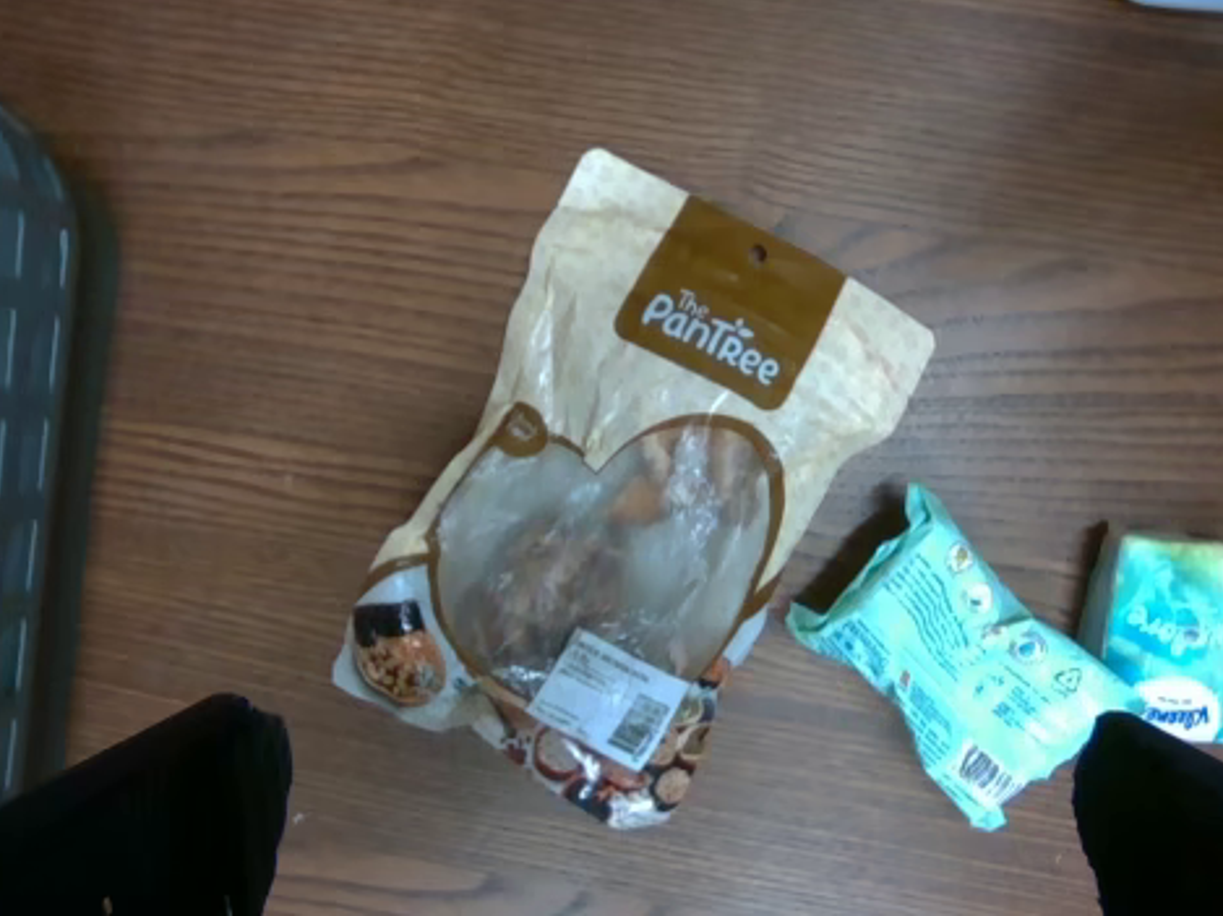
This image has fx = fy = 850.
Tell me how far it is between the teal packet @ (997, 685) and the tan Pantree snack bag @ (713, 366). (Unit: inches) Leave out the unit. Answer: 6.2
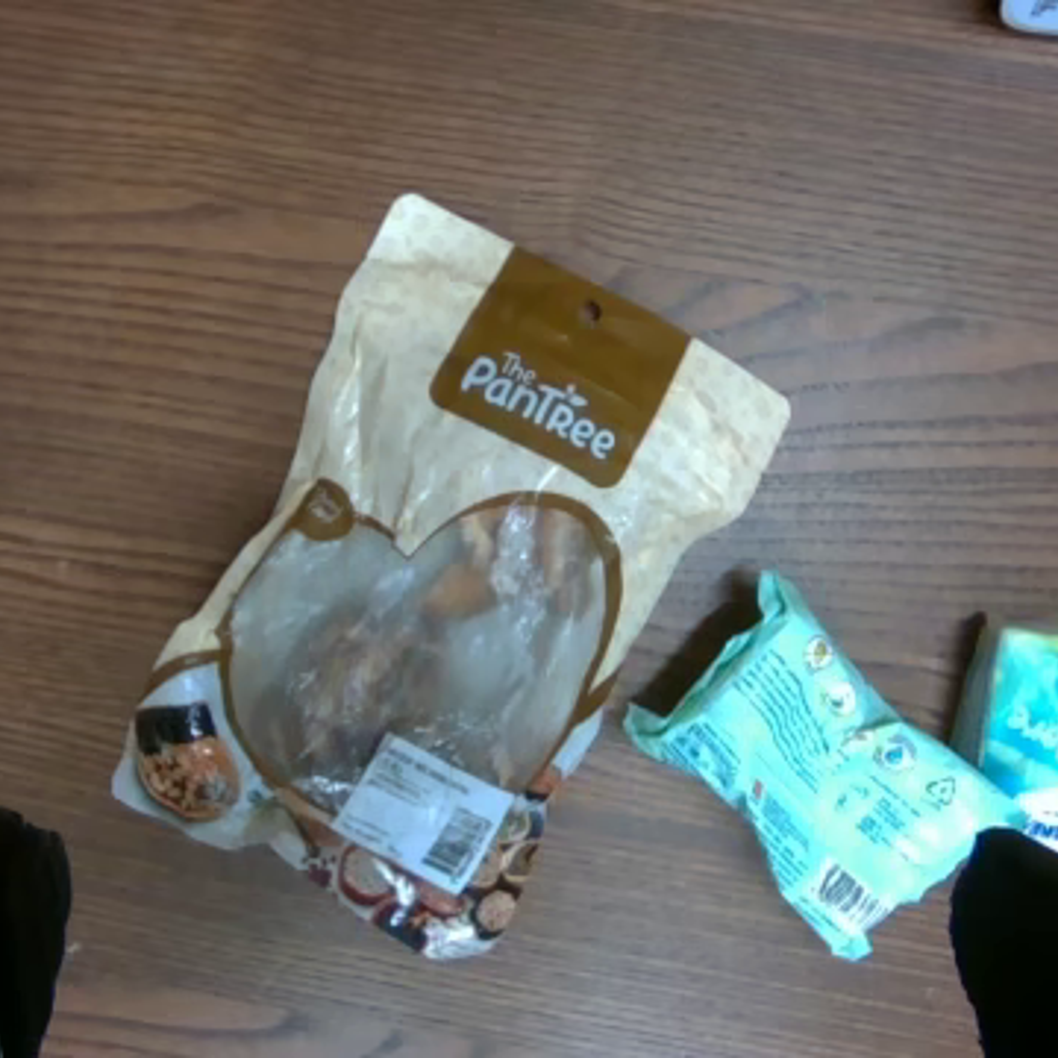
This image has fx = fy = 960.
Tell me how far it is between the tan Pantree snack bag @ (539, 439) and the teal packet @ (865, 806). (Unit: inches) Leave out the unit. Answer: 6.3
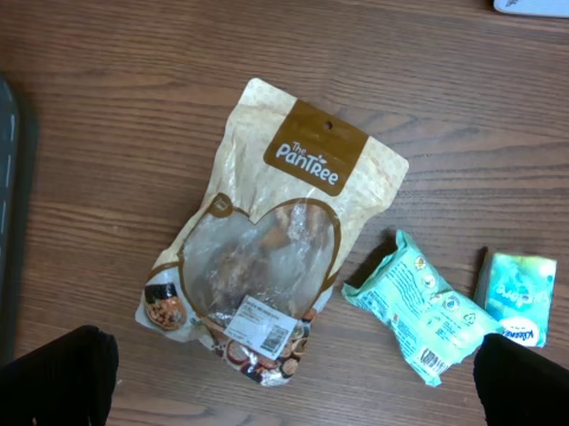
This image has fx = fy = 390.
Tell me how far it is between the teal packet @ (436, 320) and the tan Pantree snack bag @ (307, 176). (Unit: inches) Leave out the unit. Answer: 6.1
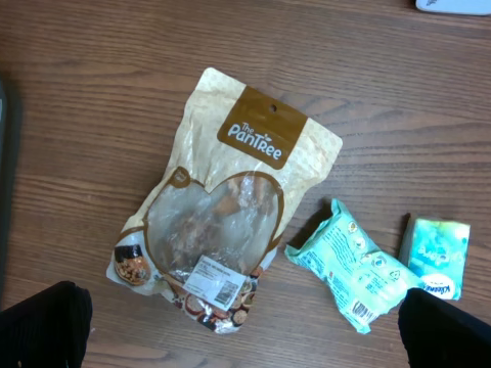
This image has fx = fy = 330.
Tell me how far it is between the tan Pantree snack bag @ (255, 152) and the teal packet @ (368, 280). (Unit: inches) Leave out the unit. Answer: 6.3
